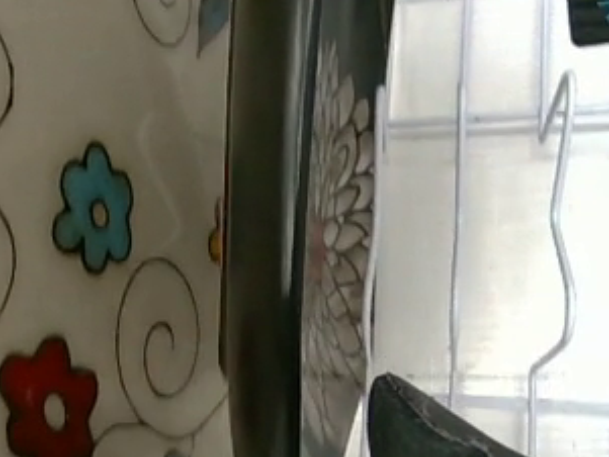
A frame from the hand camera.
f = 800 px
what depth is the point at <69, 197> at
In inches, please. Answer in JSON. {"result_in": 8.1}
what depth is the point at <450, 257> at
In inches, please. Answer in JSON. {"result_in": 12.9}
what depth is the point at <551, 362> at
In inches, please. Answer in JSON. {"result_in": 12.1}
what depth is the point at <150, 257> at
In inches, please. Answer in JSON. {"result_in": 9.4}
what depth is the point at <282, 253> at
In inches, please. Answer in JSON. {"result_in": 5.4}
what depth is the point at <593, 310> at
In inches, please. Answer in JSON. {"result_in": 12.1}
